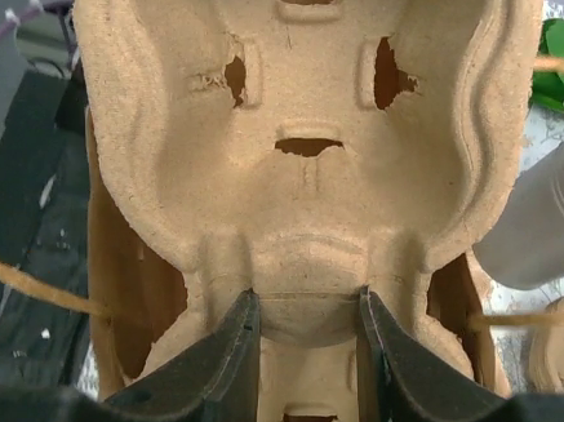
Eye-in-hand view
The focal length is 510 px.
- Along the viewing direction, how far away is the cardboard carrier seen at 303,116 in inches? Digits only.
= 6.1
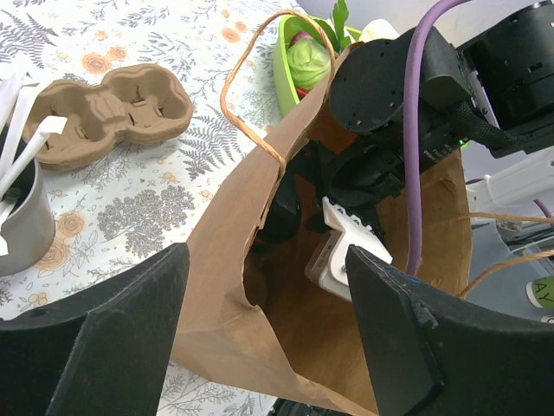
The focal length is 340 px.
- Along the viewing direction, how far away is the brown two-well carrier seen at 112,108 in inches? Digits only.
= 16.5
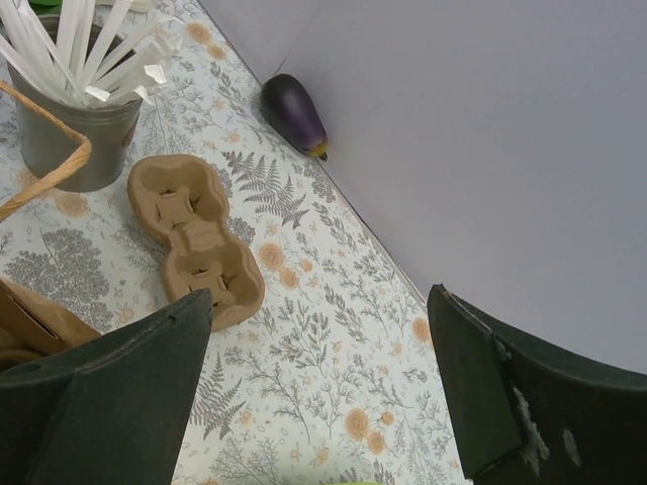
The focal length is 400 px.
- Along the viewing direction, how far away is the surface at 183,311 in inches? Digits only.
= 4.7
